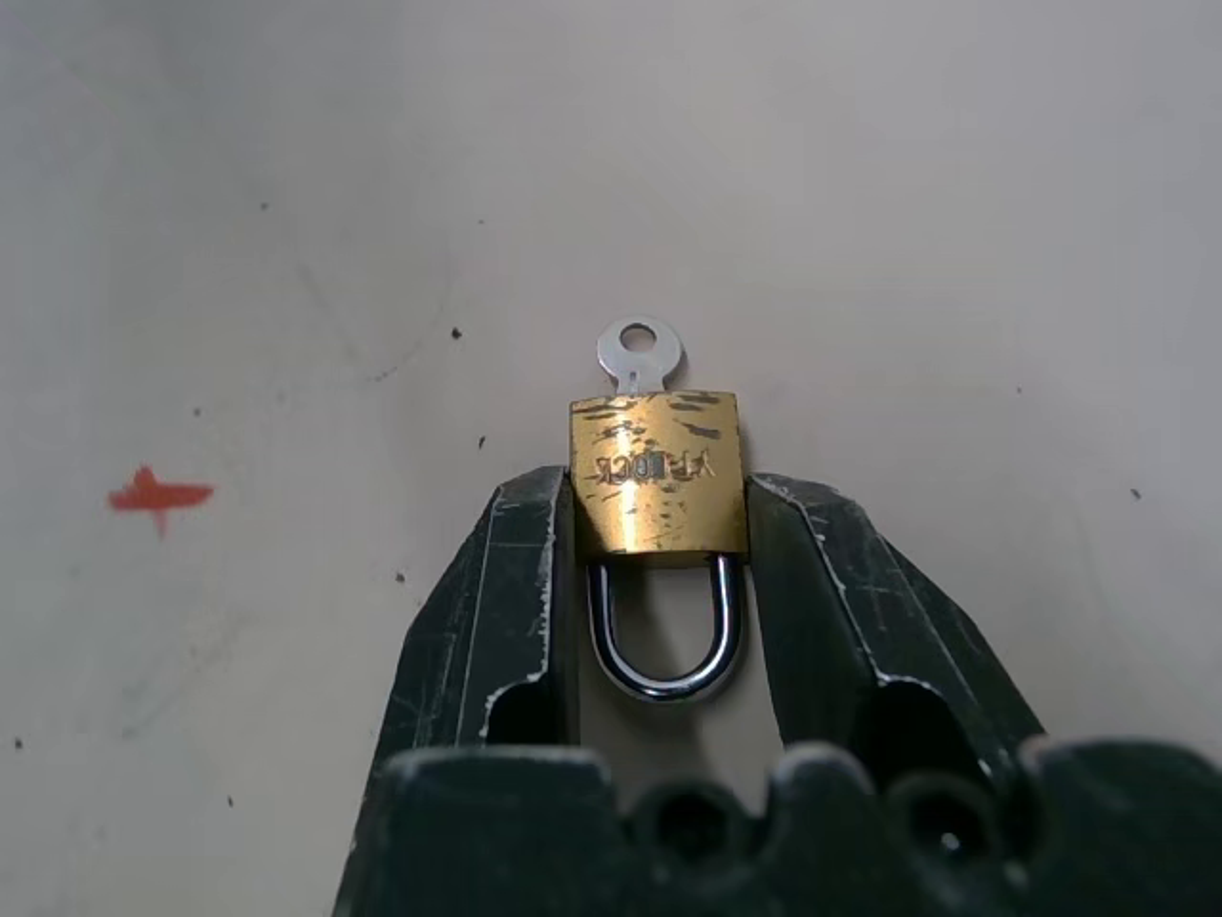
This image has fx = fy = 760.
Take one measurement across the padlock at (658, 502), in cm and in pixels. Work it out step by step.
True size ~ 5.8 cm
Edges: (647, 318), (671, 700)
Apparent size = sqrt((671 - 647)**2 + (700 - 318)**2) = 383 px
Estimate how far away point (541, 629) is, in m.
0.07
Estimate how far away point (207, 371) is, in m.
0.12
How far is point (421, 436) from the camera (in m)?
0.12
